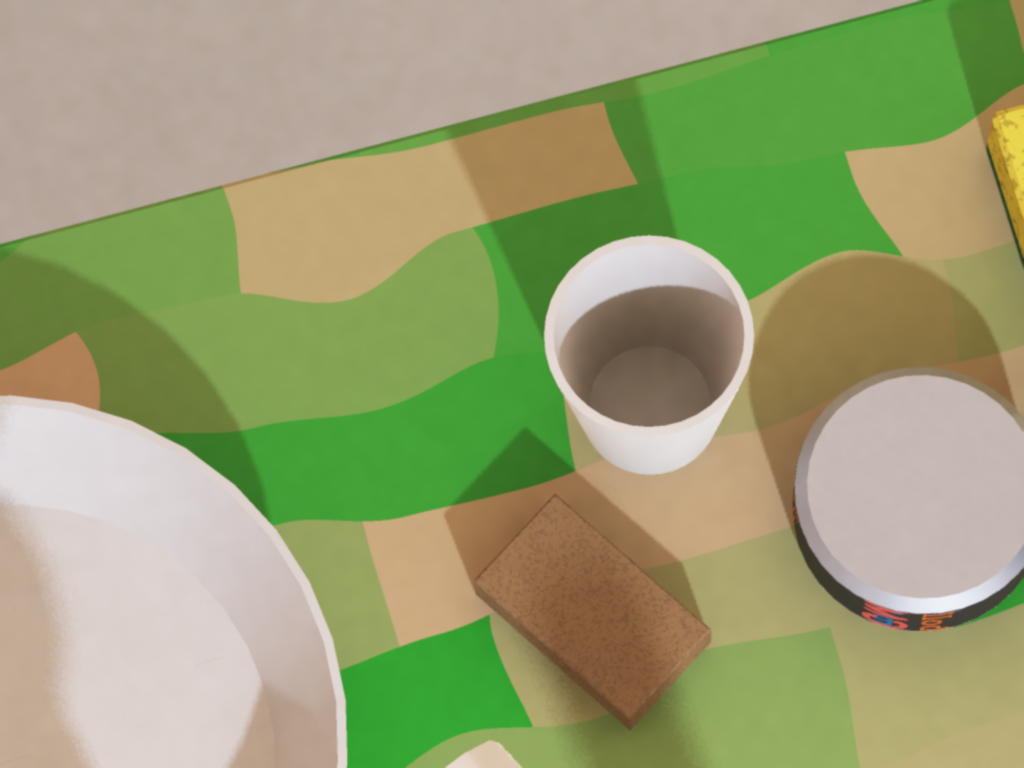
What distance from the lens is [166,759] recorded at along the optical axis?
1.448 metres

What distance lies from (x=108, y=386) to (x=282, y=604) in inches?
4.39

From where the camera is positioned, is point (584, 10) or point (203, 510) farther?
point (584, 10)

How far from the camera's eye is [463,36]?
91.42 inches

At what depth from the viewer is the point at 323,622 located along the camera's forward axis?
1.417m

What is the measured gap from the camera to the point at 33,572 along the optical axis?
1.468 m

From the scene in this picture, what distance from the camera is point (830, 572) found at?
4.692 feet

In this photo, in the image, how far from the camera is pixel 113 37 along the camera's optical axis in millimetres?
2329

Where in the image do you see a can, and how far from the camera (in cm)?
[914, 499], 143.2 cm

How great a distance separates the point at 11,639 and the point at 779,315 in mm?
286

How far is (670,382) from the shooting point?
1479 mm

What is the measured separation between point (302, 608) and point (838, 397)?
19.3cm

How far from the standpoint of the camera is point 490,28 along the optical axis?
2.323m

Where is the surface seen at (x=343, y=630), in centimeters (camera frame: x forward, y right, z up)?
(146.3, -5.7, -8.4)

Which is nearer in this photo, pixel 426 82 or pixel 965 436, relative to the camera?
pixel 965 436

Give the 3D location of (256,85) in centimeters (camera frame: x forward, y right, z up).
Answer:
(231.8, -13.7, 16.1)

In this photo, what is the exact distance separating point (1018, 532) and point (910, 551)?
36 mm

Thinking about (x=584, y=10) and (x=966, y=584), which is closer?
(x=966, y=584)
